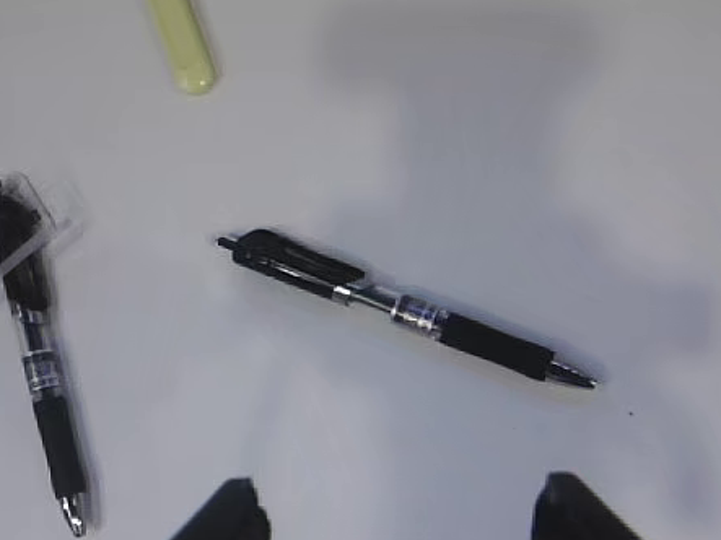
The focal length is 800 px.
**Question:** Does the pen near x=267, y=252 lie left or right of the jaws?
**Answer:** Left.

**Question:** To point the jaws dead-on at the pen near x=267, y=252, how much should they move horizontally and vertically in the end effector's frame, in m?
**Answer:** 0.042 metres to the left / 0.021 metres down.

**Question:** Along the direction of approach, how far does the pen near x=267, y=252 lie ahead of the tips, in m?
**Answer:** ~0.182 metres.

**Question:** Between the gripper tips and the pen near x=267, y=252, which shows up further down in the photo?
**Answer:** The gripper tips.

